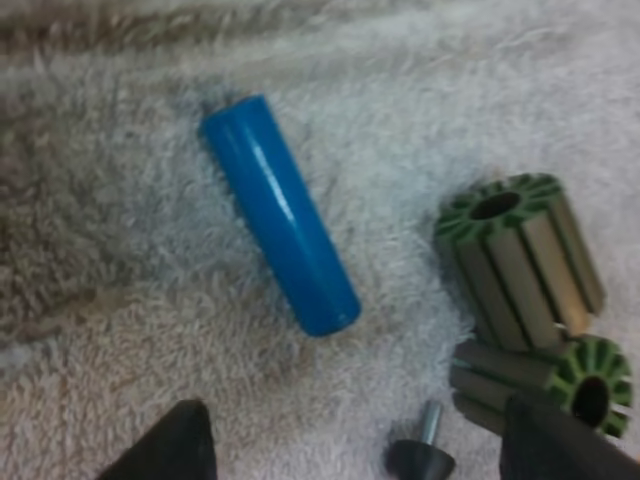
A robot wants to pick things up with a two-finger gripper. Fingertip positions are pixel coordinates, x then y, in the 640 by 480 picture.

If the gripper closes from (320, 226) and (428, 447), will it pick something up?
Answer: No

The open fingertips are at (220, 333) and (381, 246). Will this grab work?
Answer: Yes

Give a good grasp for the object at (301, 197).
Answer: [[213, 259], [333, 187]]

